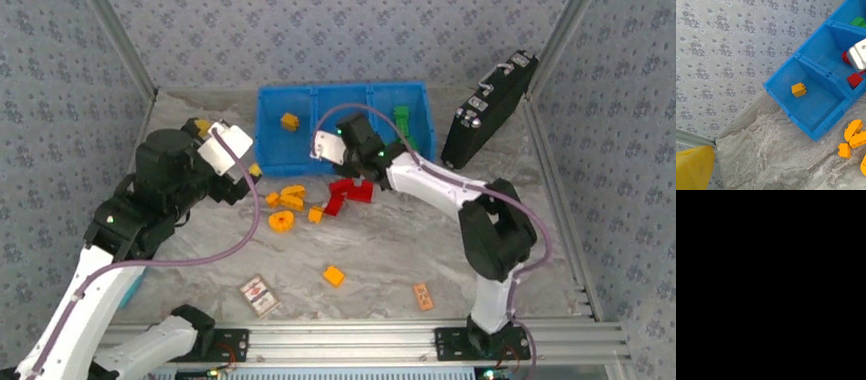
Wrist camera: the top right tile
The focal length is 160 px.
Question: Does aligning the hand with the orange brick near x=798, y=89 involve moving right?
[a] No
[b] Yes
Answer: [b]

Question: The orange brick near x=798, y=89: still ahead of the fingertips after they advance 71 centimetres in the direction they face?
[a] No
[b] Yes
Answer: [a]

